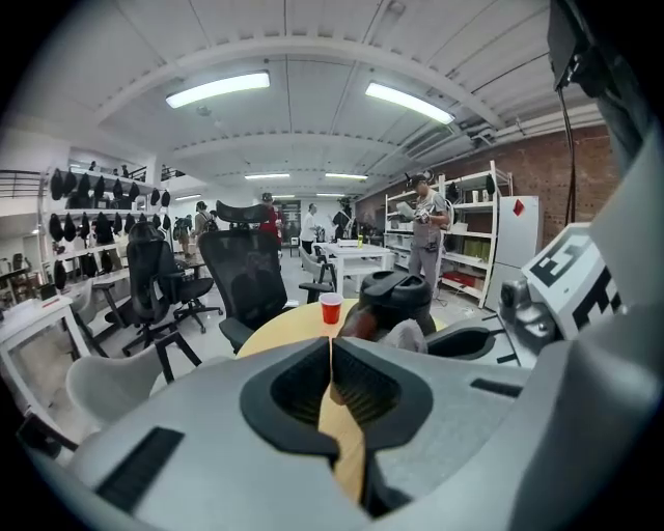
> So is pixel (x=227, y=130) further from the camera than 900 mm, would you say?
Yes
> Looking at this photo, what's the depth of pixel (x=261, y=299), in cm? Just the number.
92.0
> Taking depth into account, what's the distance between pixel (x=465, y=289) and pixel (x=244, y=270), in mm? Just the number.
2855
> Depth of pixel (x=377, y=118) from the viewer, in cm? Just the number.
202.6
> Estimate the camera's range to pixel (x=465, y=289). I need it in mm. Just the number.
1955
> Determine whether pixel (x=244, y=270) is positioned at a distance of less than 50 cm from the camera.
No
